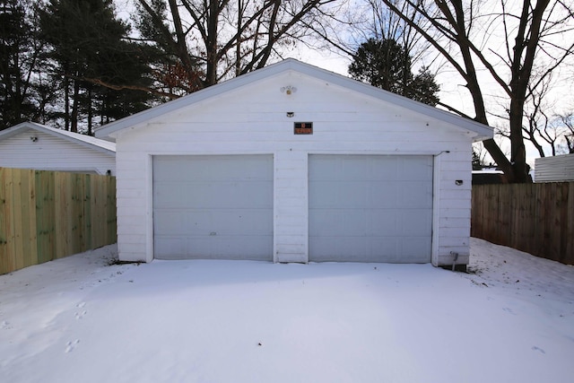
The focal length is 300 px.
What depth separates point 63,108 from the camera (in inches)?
699

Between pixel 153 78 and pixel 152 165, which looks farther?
pixel 153 78

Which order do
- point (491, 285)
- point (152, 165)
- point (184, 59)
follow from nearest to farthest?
1. point (491, 285)
2. point (152, 165)
3. point (184, 59)

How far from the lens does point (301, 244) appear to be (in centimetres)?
525

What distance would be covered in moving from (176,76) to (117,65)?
2487mm

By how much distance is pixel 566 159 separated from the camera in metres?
13.1

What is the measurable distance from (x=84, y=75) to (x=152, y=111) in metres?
10.9

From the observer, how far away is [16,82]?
16.8m

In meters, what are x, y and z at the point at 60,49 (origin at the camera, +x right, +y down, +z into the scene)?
(-8.95, -5.60, 11.98)

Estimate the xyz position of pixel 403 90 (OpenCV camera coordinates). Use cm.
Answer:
(496, -433, 1295)

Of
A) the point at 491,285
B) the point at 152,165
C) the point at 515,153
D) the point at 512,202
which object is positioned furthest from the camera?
the point at 515,153

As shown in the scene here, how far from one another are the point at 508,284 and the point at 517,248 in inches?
113

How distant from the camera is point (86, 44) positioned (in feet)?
34.4

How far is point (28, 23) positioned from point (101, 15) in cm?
820

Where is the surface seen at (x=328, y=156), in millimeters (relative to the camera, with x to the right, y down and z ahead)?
(729, -611, 5301)

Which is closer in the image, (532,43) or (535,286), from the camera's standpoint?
(535,286)

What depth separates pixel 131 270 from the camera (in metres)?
4.95

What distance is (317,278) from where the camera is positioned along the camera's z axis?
4531 mm

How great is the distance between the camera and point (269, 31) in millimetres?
12000

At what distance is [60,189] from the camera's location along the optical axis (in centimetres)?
563

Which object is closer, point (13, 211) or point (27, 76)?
point (13, 211)

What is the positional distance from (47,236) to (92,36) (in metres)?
8.36

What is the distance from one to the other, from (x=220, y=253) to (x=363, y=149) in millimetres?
3111
